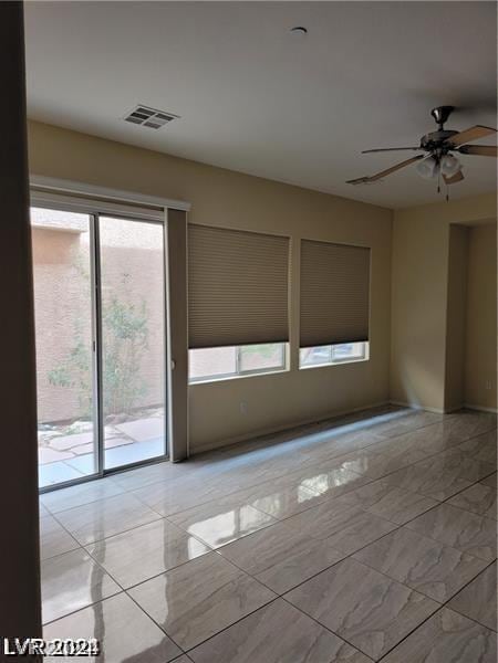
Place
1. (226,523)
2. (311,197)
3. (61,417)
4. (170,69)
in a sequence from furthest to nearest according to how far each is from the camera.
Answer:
1. (311,197)
2. (61,417)
3. (226,523)
4. (170,69)

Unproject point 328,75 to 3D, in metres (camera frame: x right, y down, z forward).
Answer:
(0.48, -1.54, 2.63)

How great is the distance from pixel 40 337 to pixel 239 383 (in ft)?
6.98

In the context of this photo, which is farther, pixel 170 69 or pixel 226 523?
pixel 226 523

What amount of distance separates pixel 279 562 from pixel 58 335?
2.41 m

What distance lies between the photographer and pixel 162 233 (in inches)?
164

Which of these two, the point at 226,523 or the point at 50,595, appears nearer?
the point at 50,595

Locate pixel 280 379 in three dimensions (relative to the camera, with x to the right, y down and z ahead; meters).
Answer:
(0.38, 0.58, 5.23)

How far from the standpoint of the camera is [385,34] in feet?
7.29

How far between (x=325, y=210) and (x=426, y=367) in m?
2.65

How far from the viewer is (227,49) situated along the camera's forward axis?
7.73 ft

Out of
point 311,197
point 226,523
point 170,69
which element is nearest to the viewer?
point 170,69

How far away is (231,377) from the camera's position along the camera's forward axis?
481 centimetres

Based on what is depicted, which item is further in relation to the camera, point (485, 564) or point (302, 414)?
point (302, 414)

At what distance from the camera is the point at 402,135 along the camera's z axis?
3.58m

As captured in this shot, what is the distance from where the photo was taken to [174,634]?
204cm

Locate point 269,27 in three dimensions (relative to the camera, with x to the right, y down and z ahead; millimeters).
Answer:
(101, -1506, 2158)

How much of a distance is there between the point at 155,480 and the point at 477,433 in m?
3.73

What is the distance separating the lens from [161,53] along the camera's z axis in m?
2.41

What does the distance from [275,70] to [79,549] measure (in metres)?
3.17

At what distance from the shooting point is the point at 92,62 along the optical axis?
250cm

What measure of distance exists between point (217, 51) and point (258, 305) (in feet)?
9.40

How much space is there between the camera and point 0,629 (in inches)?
44.1
